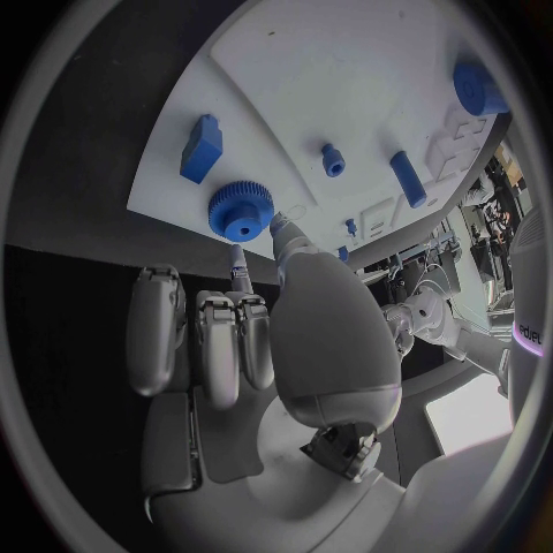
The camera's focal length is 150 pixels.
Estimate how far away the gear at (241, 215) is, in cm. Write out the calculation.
Actual span ≈ 4.8 cm
Endpoints: (241, 181), (241, 242)
Span in the image = 242 − 181 = 61 px
Depth = focal length × actual span / span in the image = 150 × 4.8 / 61 = 11.8 cm
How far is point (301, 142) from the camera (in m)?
0.08
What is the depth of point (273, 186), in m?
0.12
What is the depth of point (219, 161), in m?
0.09
